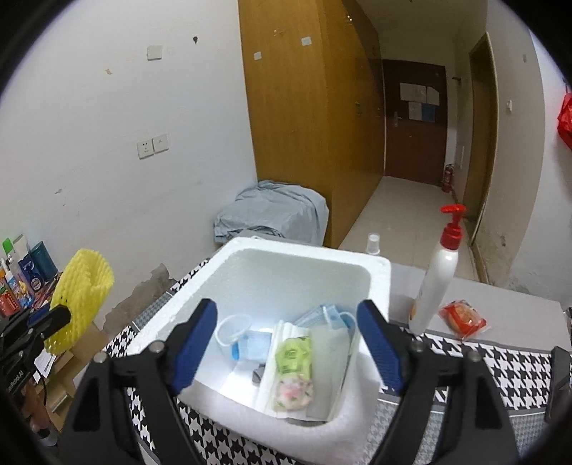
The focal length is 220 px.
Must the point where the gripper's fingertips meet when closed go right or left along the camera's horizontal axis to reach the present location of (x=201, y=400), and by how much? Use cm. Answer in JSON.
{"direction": "left", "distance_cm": 5.1}

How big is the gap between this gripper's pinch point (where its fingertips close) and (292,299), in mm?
113

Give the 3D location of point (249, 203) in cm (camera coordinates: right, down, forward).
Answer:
(-23.7, -25.4, 138.0)

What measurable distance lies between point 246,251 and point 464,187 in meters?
2.938

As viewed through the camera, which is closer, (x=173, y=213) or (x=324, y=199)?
(x=173, y=213)

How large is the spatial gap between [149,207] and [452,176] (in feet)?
12.318

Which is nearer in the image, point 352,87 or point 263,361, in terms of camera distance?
point 263,361

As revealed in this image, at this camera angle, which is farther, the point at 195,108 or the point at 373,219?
the point at 373,219

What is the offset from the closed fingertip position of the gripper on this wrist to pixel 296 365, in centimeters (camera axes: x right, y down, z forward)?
(0.9, 8.2, 6.1)

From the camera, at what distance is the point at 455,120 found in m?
2.219

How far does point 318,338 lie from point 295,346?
0.030 m

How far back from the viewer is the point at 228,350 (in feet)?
0.691

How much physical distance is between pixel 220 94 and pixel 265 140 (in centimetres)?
46.7

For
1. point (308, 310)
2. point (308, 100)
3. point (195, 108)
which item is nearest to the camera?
point (308, 310)

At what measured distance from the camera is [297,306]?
0.241 meters

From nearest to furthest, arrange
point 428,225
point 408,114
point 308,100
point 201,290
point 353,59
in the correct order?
point 201,290 < point 308,100 < point 353,59 < point 428,225 < point 408,114

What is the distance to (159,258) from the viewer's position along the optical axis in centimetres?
106.3

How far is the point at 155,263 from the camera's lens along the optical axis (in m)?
1.048

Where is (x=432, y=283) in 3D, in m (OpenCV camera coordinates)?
(0.185, 0.051, 0.231)

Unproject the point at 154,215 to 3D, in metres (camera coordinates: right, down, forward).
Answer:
(-0.684, -0.144, 0.986)

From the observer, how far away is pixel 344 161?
1.508 metres

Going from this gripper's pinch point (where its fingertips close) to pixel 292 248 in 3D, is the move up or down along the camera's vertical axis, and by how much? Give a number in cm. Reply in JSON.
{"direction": "up", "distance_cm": 3.1}

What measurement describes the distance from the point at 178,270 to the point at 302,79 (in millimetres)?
1371

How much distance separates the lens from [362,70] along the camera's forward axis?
1.535 m

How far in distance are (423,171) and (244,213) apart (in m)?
3.204

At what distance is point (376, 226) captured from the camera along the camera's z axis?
2.047 meters

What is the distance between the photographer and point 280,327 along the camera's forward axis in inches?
9.72
